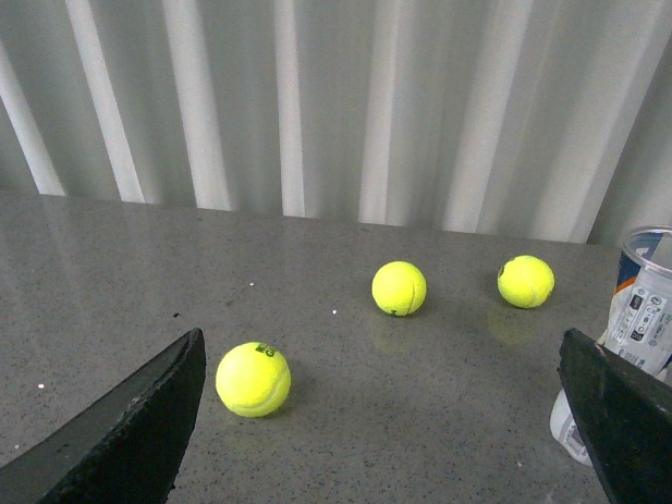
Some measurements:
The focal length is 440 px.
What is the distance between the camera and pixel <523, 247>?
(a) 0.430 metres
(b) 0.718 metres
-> (b) 0.718 metres
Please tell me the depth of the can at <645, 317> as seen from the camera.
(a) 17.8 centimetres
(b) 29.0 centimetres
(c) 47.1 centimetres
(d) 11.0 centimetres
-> (b) 29.0 centimetres
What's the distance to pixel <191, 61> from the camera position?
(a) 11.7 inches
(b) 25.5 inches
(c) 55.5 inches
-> (b) 25.5 inches
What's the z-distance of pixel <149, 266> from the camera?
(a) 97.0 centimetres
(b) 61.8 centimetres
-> (b) 61.8 centimetres
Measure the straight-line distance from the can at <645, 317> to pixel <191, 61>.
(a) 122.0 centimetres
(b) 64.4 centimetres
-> (b) 64.4 centimetres
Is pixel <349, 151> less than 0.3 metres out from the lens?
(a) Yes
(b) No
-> (b) No
